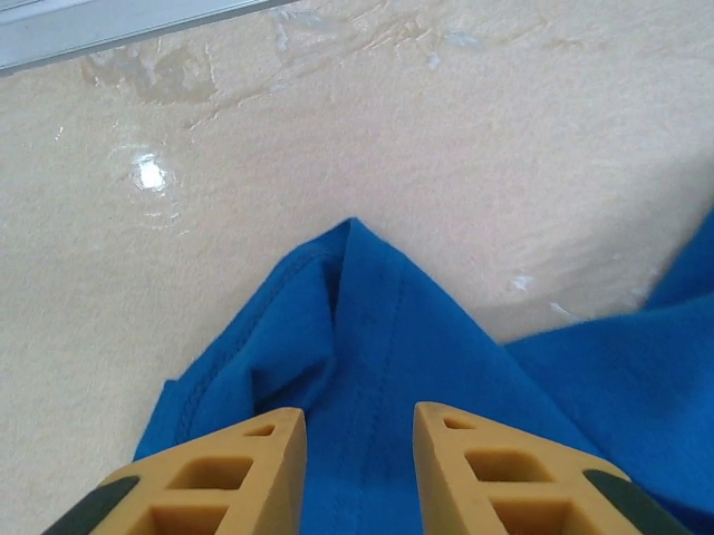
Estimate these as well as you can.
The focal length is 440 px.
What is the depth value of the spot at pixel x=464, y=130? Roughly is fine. 144 mm.
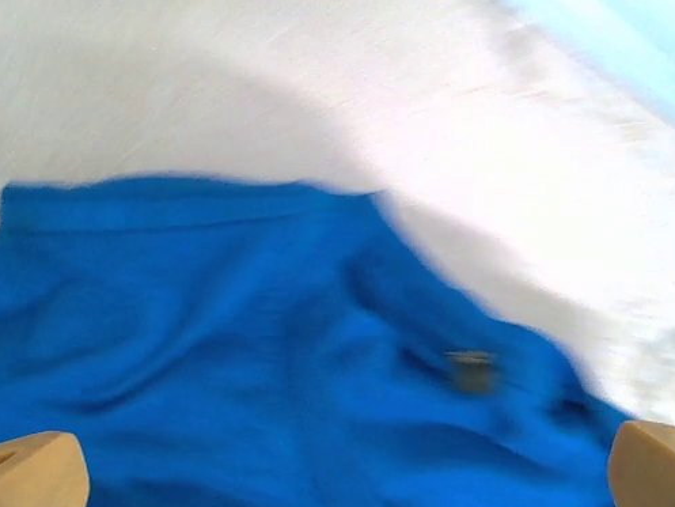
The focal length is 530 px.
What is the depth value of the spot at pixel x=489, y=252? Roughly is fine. 238 mm.
